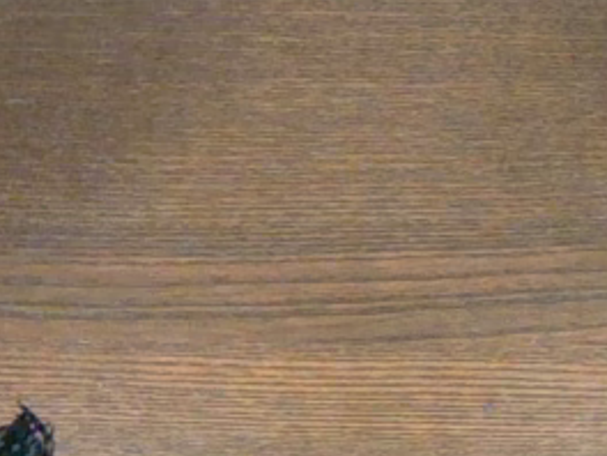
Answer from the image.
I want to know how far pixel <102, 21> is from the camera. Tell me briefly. Depth: 30.6 centimeters.
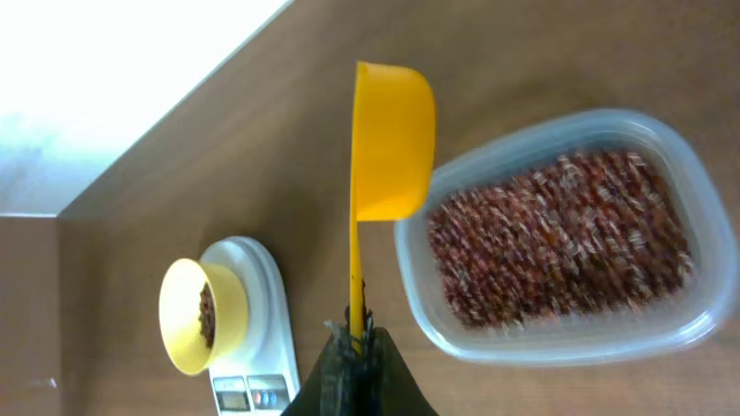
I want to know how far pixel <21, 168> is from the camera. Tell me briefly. Depth: 71.1 centimeters.
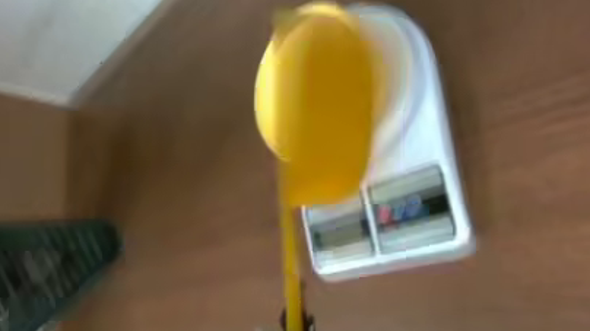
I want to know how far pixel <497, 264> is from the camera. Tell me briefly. Depth: 32.5 centimeters.
